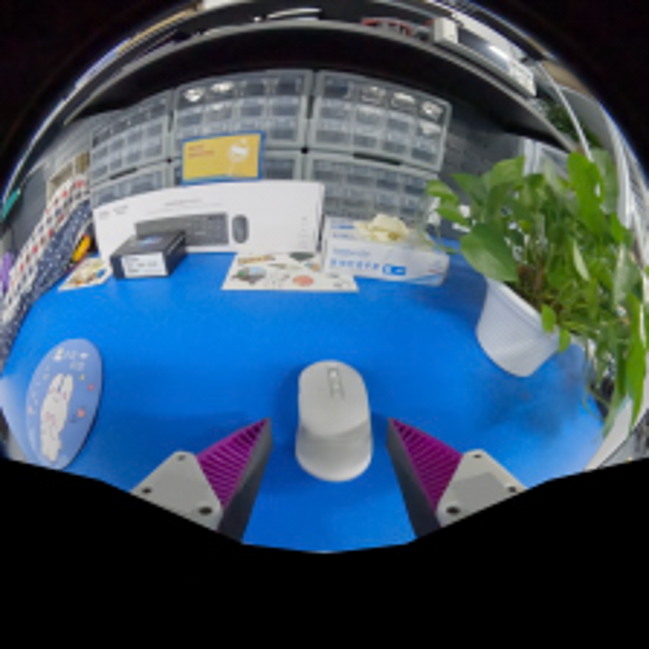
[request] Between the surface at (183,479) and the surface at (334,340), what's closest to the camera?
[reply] surface at (183,479)
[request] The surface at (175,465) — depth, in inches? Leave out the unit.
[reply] 3.3
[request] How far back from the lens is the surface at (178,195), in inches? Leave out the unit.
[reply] 14.4
